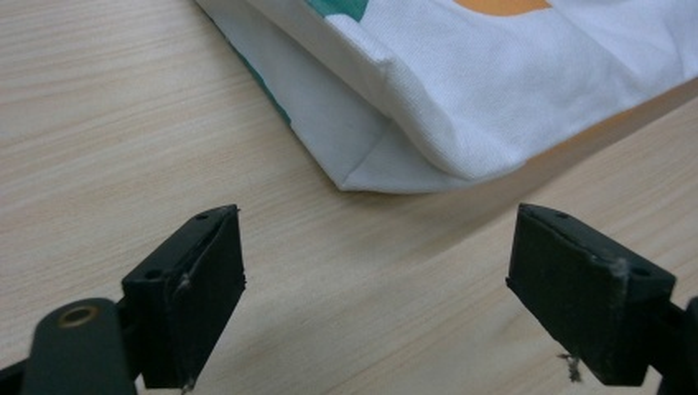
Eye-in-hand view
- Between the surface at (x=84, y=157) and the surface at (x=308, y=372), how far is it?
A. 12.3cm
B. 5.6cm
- A
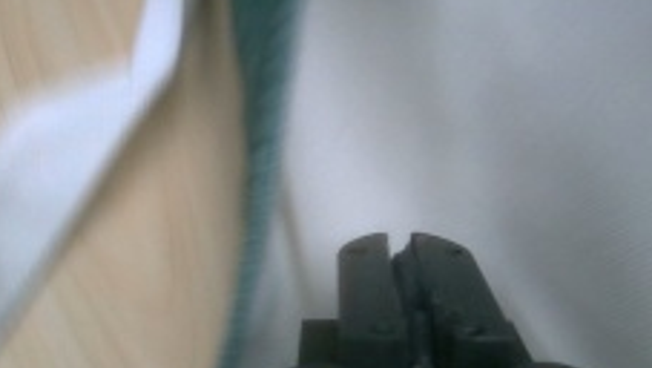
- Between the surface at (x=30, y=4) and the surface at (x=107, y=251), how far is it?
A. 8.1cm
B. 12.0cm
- A
